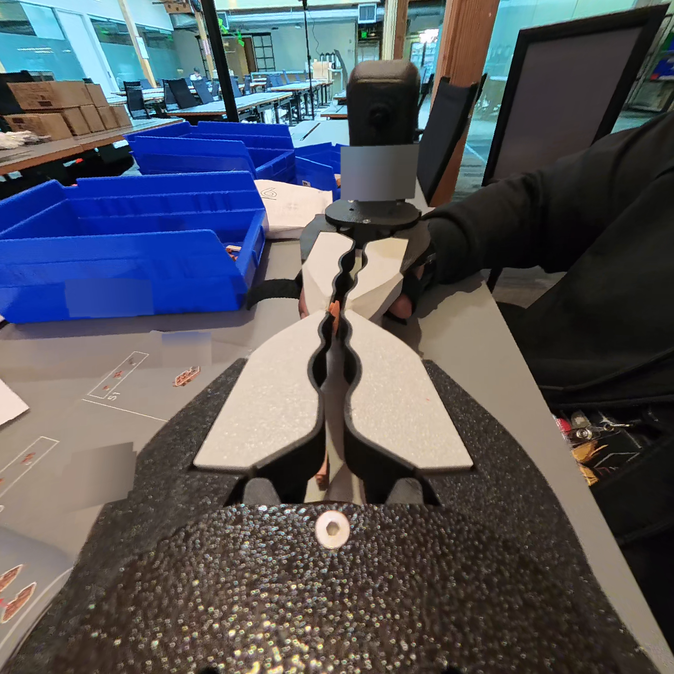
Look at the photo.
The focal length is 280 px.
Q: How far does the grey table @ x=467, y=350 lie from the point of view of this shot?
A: approximately 28.2 cm
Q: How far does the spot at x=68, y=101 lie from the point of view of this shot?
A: approximately 184.9 cm
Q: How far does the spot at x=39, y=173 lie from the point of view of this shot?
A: approximately 155.4 cm
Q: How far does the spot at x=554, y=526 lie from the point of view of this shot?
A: approximately 5.3 cm
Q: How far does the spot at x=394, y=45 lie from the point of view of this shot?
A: approximately 382.3 cm
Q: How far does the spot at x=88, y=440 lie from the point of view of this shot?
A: approximately 21.8 cm
